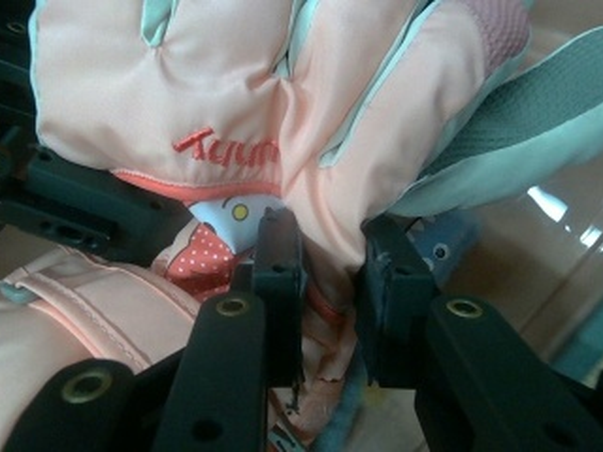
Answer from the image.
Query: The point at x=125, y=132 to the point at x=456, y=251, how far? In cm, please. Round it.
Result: It comes to 12 cm.
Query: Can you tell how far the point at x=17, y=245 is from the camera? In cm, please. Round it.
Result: About 18 cm.
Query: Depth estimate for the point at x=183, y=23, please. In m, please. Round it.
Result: Looks like 0.09 m.
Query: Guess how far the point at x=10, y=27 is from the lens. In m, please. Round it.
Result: It's 0.12 m away.
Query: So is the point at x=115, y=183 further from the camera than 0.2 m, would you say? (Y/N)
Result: N
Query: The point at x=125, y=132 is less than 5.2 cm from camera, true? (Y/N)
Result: N
